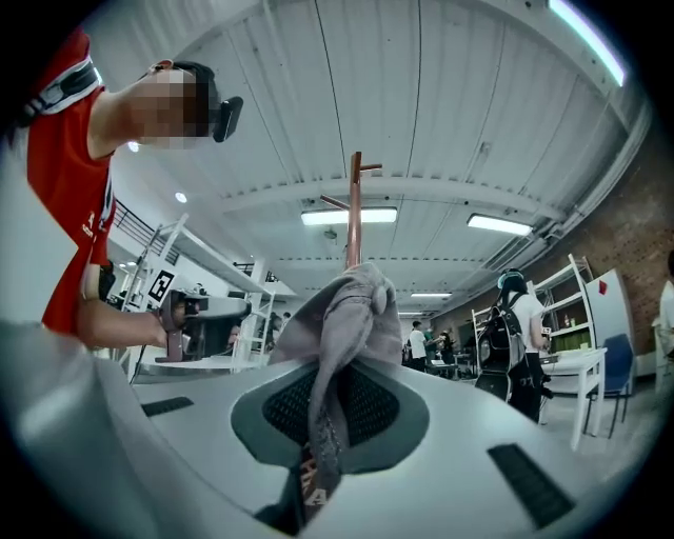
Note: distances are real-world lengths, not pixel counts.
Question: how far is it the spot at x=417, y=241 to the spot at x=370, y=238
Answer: 2.9 feet.

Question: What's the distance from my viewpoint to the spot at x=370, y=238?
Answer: 9.0 feet.

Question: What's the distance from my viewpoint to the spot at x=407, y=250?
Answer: 9.7 feet.

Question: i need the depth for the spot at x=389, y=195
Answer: 6.2 feet.

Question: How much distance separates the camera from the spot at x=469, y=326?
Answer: 13.1 feet.

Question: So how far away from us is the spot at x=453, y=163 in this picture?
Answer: 4.4 feet.

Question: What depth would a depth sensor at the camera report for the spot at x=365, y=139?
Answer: 4.3 feet.

